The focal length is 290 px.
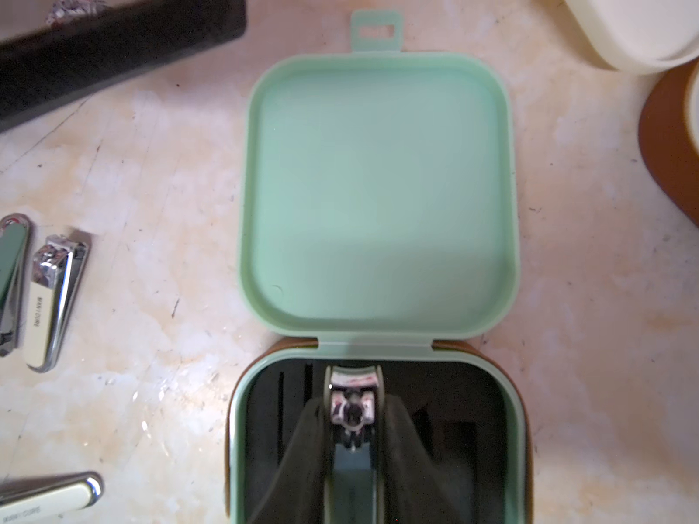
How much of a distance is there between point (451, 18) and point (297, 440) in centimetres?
16.7

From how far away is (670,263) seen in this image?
0.413 feet

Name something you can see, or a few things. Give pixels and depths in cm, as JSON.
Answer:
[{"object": "open mint case", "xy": [378, 181], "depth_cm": 13.0}]

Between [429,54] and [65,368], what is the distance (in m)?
0.212

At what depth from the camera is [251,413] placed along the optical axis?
0.400ft

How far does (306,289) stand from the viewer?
130mm

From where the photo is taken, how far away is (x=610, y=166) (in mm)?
128

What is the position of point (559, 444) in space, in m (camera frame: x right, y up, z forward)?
(0.089, -0.072, 0.125)

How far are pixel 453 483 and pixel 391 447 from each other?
0.067m

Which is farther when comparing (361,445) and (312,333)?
(312,333)

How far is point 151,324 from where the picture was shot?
0.133 metres

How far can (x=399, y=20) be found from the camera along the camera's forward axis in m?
0.133

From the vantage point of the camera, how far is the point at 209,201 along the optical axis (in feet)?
0.439

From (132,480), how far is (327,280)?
12.1 centimetres

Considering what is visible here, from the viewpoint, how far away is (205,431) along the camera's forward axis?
0.131m

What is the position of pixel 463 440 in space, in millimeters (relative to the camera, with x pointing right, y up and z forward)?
(46, -67, 119)

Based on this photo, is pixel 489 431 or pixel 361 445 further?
pixel 489 431

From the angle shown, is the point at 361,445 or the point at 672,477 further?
the point at 672,477
